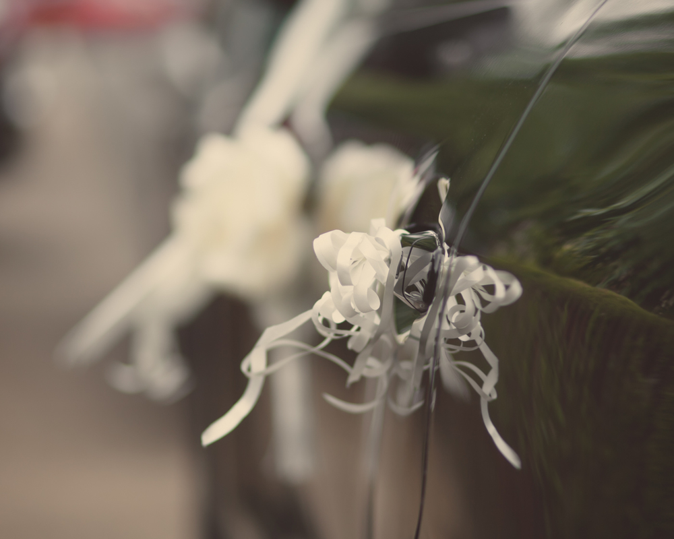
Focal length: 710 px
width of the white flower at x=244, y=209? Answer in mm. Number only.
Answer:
86
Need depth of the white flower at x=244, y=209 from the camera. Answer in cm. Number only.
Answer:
47.9
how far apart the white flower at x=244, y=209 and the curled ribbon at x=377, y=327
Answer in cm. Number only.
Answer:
21.1
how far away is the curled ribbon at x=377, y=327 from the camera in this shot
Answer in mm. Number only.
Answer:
293
